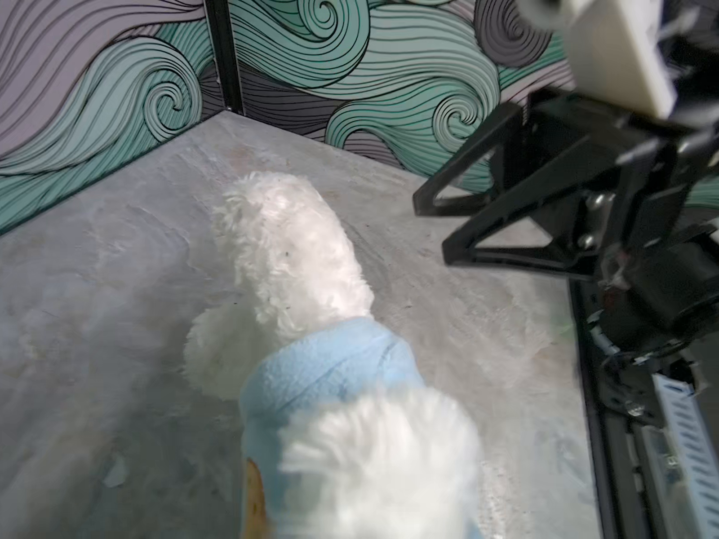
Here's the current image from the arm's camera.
What distance separates the point at [352, 190] from the camera? Reply in plain English.
It's roughly 21.1 inches from the lens.
How far from the camera would you say the point at [219, 114] is? Reply in plain English.
25.6 inches, roughly.
what depth is the point at [708, 483] at
Reply in plain English.
Depth: 11.2 inches.
Report the point-to-point distance between the point at [118, 243] and the point at [352, 190]. Reply in plain English.
I'd say 13.4 inches.
which is deeper the point at [118, 243] or the point at [141, 180]
Reply in plain English.
The point at [141, 180].
Depth estimate for the point at [417, 249], please. Reply in plain English.
I'd say 17.9 inches.
What's the distance to the point at [568, 177] from the camera position? Reply in plain English.
5.2 inches or so.
Say how far the point at [708, 483] is from the point at [417, 249]. Reply in plain English.
Around 15.2 inches, point to point.
